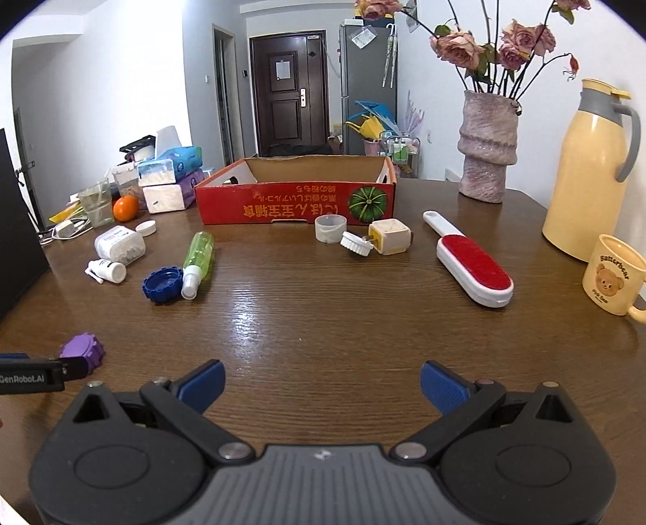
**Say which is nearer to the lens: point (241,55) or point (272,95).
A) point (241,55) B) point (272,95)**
A

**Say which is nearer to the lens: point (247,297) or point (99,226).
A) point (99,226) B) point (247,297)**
B

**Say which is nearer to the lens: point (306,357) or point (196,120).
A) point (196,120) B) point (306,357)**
B

